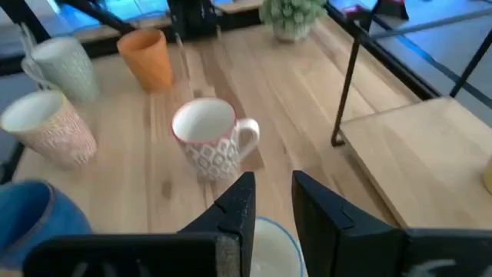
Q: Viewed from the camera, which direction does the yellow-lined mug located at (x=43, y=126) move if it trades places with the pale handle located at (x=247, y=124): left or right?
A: right
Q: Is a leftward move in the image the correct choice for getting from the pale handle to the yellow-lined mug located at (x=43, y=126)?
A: yes
